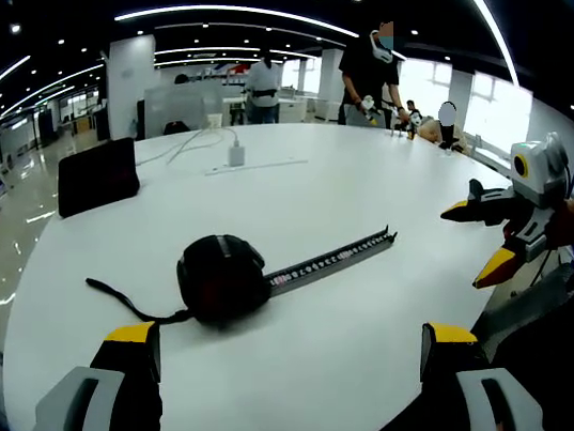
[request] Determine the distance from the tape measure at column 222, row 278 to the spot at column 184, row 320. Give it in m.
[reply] 0.088 m.
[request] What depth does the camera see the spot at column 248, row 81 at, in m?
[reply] 2.837 m.
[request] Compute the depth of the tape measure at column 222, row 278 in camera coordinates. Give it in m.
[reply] 0.188 m.
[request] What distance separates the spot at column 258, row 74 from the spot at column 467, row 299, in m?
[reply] 3.327 m.
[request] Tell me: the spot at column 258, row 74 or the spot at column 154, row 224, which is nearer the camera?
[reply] The spot at column 154, row 224.
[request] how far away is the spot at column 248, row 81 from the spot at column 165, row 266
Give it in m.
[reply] 3.269 m.
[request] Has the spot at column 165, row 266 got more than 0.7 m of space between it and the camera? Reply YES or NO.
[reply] NO.
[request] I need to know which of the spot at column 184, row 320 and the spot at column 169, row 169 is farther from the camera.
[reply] The spot at column 169, row 169.
